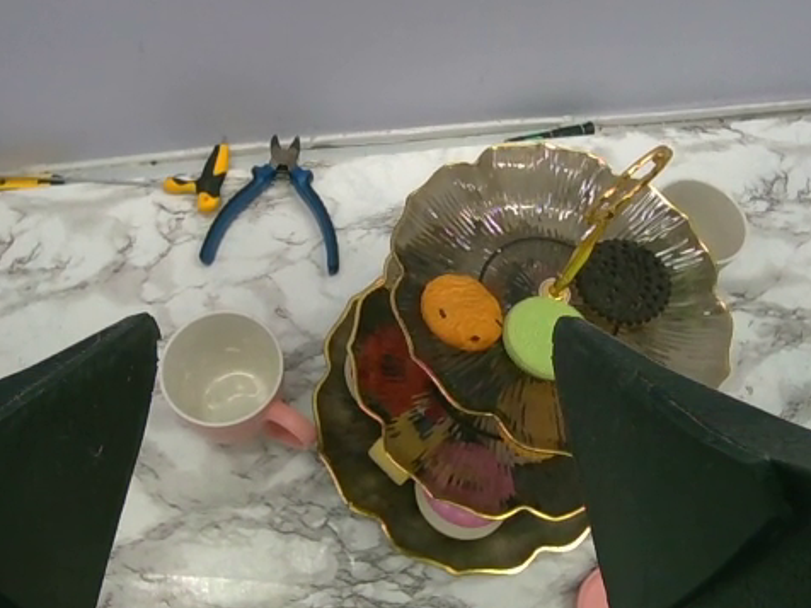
The round yellow cookie is approximately 4.2 cm in width.
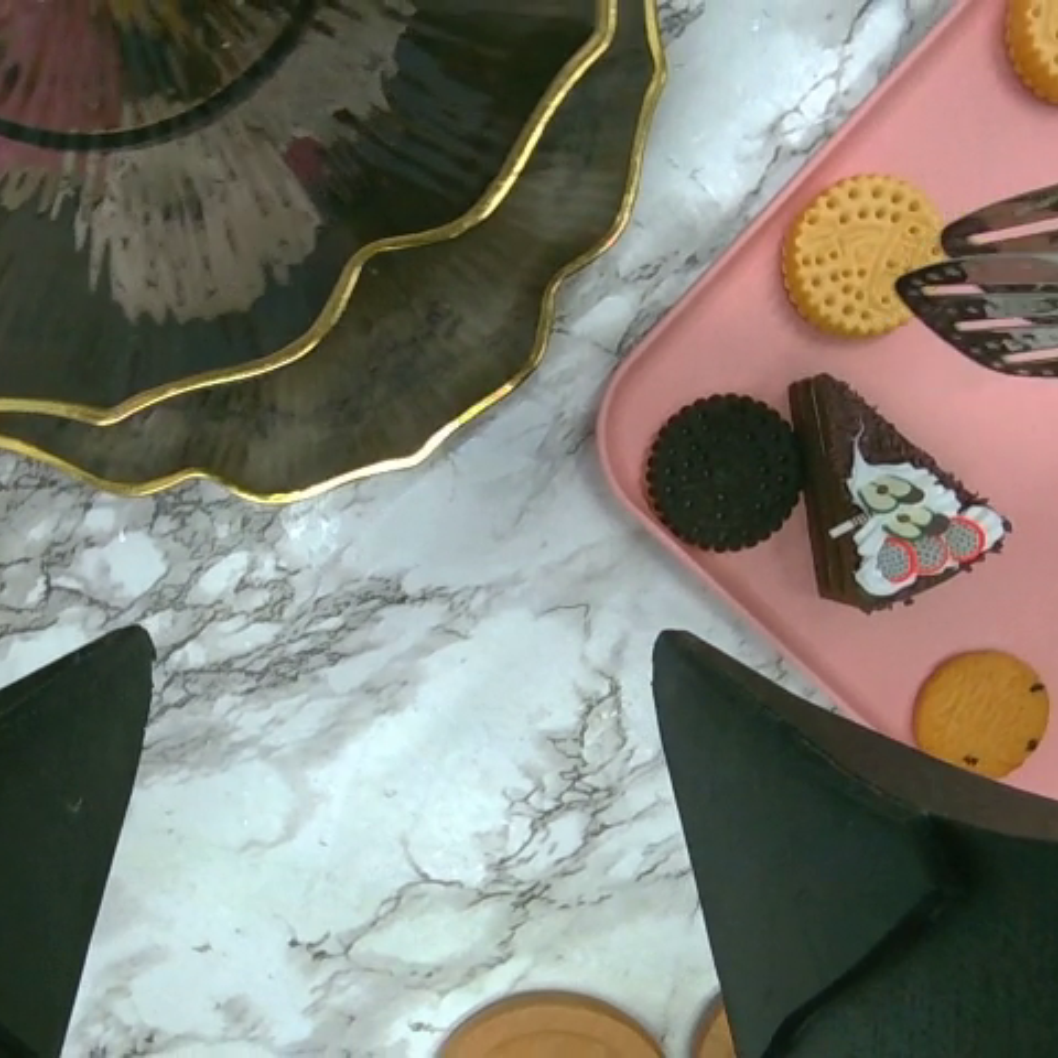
The yellow cookie at (869, 230) is approximately 3.6 cm in width.
